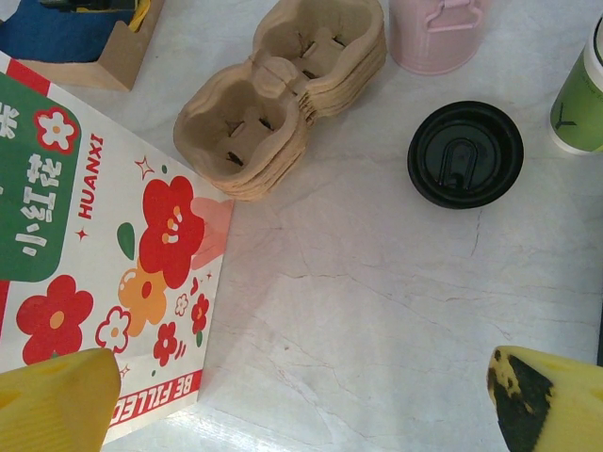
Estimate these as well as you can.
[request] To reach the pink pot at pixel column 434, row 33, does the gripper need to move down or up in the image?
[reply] up
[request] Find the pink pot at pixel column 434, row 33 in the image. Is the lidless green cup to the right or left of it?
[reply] right
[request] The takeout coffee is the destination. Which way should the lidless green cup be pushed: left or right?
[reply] left
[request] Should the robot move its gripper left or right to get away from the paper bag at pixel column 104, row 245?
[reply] right
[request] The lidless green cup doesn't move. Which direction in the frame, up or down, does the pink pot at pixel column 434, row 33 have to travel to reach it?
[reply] down
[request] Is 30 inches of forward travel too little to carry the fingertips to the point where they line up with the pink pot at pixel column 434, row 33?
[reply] nope
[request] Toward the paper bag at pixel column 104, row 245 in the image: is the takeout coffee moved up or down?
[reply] down
